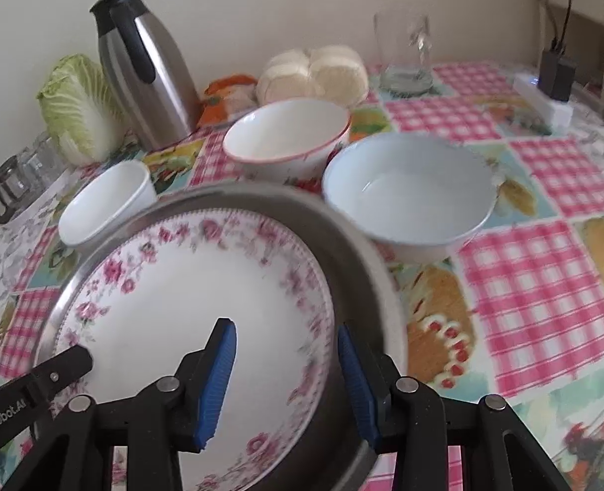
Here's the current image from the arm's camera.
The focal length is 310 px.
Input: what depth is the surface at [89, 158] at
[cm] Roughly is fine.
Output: ~44cm
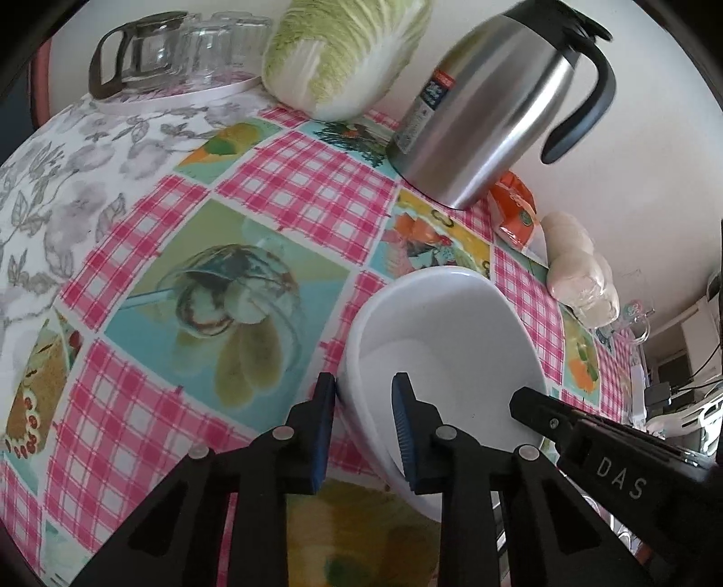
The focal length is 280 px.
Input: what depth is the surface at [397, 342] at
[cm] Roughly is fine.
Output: ~17cm
